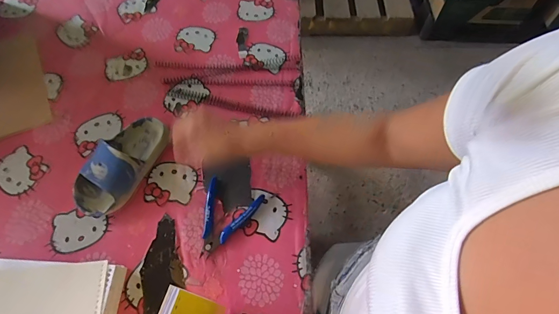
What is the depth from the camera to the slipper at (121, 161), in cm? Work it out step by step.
Edge pixels: (152, 117), (84, 213)
Real span across the view: about 18.1 cm
Apparent span = sqrt((152 - 84)^2 + (213 - 117)^2) = 118 px
Focal length: about 330 px
Distance = focal length * real span / apparent span = 330 * 18.1 / 118 = 50.6 cm
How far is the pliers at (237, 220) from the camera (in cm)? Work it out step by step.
Edge pixels: (200, 255), (264, 195)
Real span across the view: about 13.1 cm
Apparent span = sqrt((264 - 200)^2 + (255 - 195)^2) = 88 px
Distance = focal length * real span / apparent span = 330 * 13.1 / 88 = 49.1 cm
